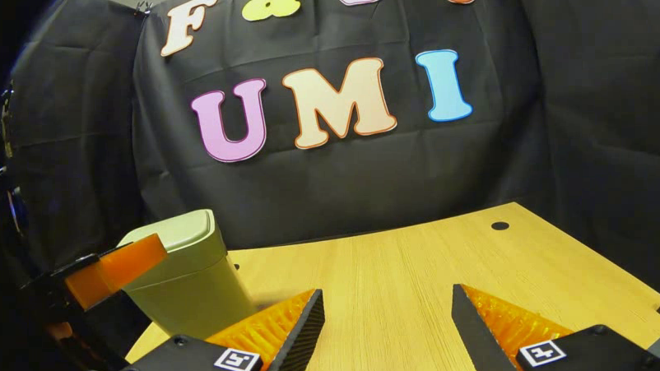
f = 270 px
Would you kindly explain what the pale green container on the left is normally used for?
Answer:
It is normally used for holding things, such as rubbish or small items.
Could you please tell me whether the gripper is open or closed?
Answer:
It is open.
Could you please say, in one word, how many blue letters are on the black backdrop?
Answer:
One
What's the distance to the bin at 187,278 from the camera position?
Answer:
319 mm
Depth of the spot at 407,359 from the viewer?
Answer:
327 mm
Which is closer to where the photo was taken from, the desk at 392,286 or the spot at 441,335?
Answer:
the spot at 441,335
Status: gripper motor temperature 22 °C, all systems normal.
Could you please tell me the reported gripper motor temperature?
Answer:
The reported gripper motor temperature is 22 °C.
